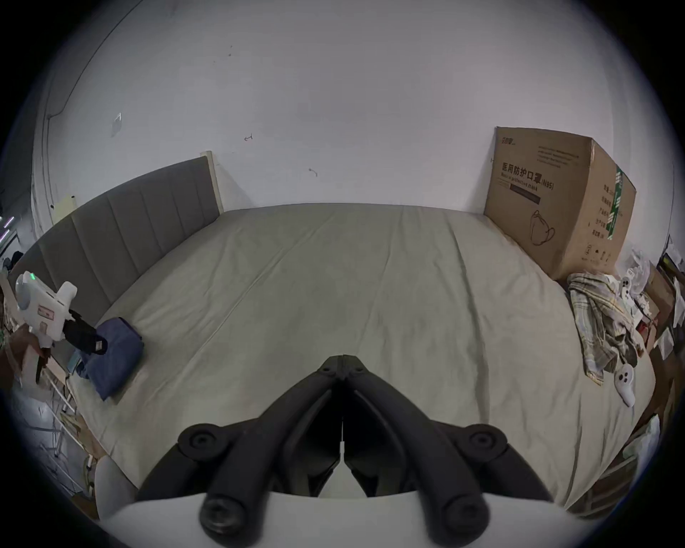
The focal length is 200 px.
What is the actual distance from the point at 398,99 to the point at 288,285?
3.009 ft

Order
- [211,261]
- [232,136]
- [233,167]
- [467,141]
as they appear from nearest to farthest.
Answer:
[211,261] < [467,141] < [232,136] < [233,167]

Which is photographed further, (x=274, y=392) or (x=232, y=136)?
(x=232, y=136)

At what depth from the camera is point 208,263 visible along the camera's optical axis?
55.0 cm

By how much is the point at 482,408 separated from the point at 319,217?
805 millimetres

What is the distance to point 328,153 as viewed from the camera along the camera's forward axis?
850mm

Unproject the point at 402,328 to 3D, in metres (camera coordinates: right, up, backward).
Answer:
(0.107, -0.096, -0.341)

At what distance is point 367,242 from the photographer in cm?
61.1

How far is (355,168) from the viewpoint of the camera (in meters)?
0.885

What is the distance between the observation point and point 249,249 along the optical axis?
0.606 meters

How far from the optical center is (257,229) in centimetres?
73.9

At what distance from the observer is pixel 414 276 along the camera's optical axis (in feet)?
1.523

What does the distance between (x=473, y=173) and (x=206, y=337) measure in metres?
1.226

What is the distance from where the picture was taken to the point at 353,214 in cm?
81.8

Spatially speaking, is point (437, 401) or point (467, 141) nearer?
point (437, 401)

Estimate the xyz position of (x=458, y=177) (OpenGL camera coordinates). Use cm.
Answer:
(58.3, 48.8, -83.9)

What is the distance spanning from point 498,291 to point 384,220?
19.28 inches

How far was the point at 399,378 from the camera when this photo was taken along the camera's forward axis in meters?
0.265

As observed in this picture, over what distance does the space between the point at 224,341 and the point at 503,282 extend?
0.666 m

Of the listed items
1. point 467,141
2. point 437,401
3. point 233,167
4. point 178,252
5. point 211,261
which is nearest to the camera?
point 437,401

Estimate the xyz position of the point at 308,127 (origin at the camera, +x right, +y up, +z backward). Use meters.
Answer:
(-0.161, 0.690, -0.780)

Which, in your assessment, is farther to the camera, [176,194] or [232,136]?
[232,136]

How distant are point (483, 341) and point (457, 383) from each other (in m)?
0.108
